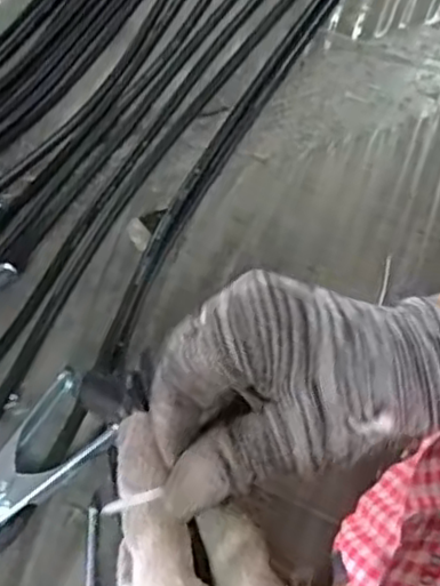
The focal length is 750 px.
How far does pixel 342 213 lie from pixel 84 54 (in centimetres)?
24.9

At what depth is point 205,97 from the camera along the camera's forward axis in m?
0.603

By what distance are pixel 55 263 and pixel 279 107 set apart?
0.724 ft

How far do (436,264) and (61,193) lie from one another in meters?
0.280

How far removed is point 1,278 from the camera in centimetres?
49.6

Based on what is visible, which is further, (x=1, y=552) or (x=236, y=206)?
(x=236, y=206)

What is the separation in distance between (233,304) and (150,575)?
9.8 centimetres

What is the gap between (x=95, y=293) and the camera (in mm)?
534

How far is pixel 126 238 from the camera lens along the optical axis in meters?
0.543

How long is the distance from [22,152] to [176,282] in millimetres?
166

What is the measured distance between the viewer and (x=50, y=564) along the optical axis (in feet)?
1.525

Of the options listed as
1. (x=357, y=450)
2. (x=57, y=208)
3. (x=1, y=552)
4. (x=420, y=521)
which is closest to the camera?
(x=357, y=450)

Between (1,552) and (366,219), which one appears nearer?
(1,552)

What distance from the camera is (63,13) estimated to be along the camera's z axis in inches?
24.17

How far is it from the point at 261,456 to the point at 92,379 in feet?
0.505

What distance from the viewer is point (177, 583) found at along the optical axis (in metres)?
0.269

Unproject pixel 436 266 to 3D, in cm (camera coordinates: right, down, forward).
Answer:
(15.3, -2.1, 55.9)

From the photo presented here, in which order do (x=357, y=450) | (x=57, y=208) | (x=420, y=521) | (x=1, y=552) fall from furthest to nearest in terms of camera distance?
(x=57, y=208)
(x=1, y=552)
(x=420, y=521)
(x=357, y=450)

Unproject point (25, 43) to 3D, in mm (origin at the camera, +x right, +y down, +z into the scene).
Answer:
(-161, -207, 596)

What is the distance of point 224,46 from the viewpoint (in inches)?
24.71

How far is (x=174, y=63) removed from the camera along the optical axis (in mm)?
615

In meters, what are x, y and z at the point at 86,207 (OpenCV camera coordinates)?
(-0.102, -0.066, 0.562)

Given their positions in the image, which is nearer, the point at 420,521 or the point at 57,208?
the point at 420,521
